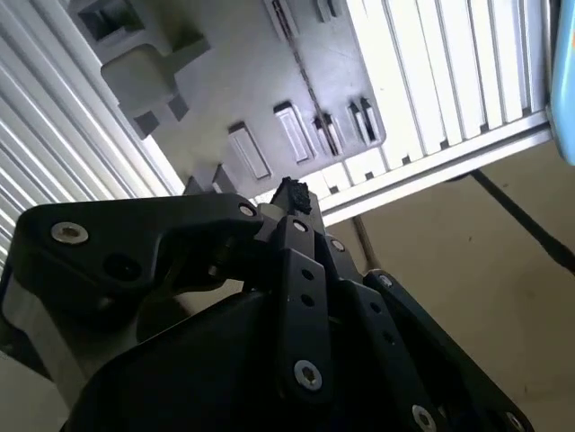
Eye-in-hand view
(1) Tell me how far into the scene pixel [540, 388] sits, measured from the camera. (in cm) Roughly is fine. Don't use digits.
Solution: One hundred ninety-two centimetres.
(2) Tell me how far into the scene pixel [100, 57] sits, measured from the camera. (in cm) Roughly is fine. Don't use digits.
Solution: Thirty centimetres.
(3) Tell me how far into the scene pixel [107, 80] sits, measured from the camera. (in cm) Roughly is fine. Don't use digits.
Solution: Eighteen centimetres.
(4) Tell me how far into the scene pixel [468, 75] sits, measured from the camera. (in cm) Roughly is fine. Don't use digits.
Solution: Thirty-two centimetres.
